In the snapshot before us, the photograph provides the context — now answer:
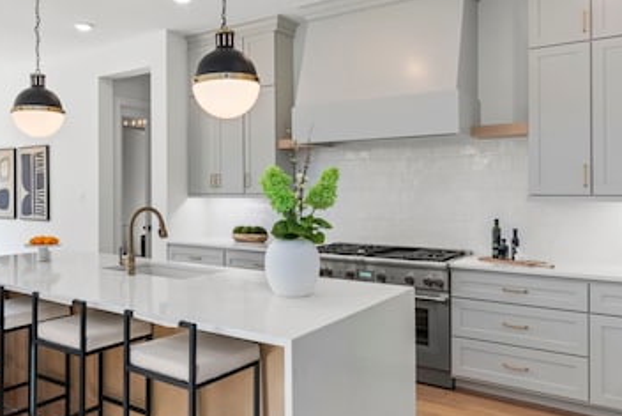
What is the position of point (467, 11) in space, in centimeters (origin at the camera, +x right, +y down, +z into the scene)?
(106, -135, 395)

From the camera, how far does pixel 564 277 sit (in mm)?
3451

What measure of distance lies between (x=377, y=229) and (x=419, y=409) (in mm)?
1528

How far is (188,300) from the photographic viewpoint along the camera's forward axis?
7.38 feet

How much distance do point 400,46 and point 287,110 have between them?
3.95 feet

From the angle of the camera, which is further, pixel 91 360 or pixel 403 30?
pixel 403 30

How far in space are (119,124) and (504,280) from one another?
14.0 feet

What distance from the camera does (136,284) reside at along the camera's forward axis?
2586 millimetres

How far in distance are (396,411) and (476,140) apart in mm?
2380

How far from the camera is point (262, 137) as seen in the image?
4819 millimetres

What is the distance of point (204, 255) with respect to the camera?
4823 millimetres

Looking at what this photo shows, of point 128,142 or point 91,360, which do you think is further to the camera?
point 128,142

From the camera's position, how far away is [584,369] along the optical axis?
3.42 meters

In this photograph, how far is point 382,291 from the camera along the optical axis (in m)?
2.54

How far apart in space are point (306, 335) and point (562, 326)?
2.24 metres

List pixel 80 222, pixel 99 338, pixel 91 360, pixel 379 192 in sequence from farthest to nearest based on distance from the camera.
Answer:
pixel 80 222
pixel 379 192
pixel 91 360
pixel 99 338

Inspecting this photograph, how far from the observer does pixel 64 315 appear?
2.84 m

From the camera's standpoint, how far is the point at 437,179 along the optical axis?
173 inches

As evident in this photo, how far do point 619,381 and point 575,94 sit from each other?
168cm

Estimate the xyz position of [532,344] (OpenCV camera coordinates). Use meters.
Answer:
(1.32, 0.82, 3.56)

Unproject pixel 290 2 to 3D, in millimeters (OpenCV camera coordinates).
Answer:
(-170, -1618, 4409)

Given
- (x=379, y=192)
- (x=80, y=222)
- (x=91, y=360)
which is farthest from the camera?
(x=80, y=222)

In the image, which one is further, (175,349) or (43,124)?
(43,124)
